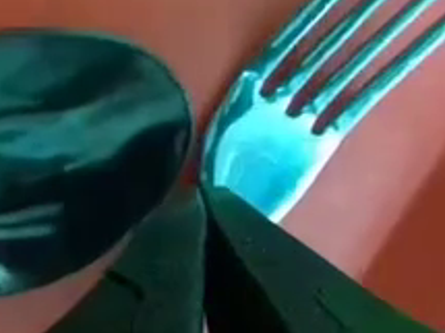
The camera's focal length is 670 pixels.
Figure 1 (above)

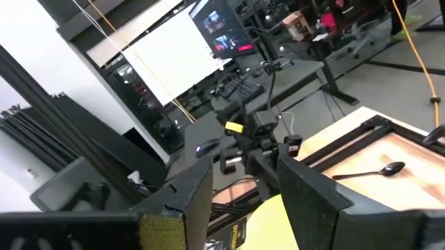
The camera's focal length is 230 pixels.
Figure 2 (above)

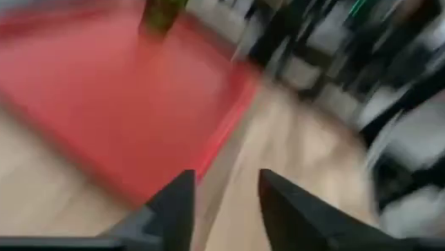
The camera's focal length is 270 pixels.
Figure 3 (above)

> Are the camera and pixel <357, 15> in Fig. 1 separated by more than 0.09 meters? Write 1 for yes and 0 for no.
1
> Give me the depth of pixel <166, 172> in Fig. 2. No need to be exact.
Around 3.50 meters
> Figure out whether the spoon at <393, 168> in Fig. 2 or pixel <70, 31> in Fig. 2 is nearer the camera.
The spoon at <393, 168> in Fig. 2
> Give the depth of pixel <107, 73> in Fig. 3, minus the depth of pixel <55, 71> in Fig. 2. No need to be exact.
-2.54 meters
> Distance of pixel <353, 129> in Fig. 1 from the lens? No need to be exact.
Around 0.13 meters
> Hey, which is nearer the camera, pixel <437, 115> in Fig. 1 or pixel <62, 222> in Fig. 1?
Pixel <62, 222> in Fig. 1
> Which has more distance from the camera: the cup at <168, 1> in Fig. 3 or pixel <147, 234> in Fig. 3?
The cup at <168, 1> in Fig. 3
